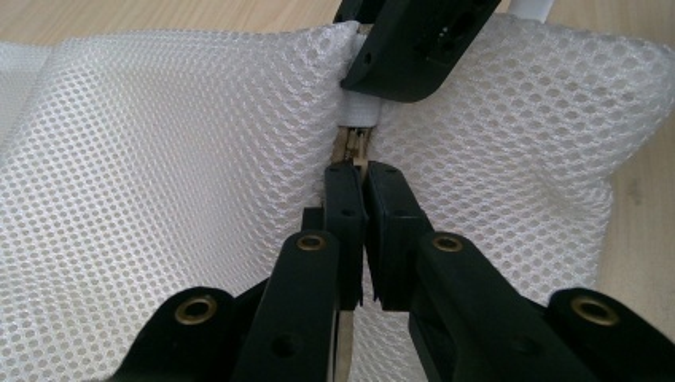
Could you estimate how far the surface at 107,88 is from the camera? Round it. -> The camera is 16 centimetres from the surface at 107,88.
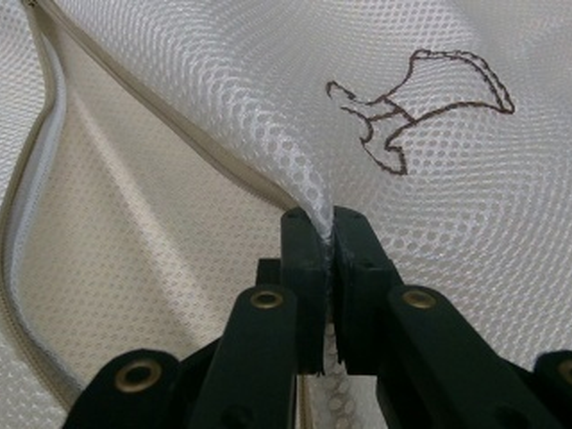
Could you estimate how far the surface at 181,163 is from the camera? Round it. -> The camera is 18 centimetres from the surface at 181,163.
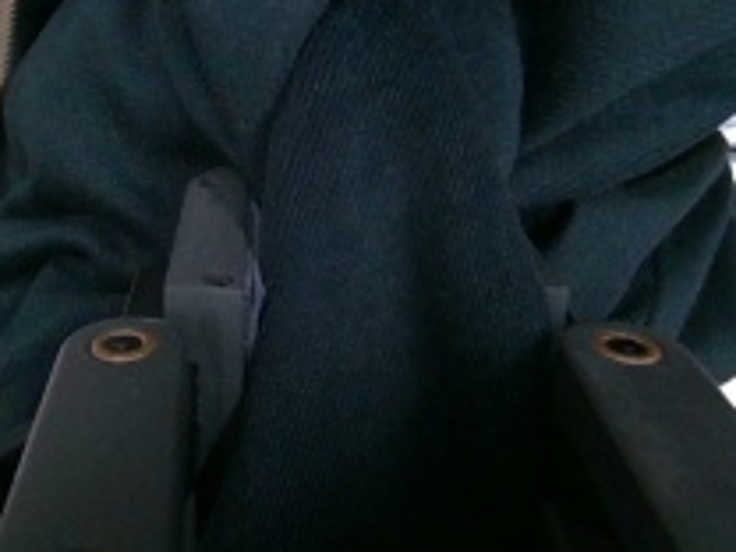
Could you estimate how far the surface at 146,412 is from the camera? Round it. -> The camera is 6 centimetres from the surface at 146,412.
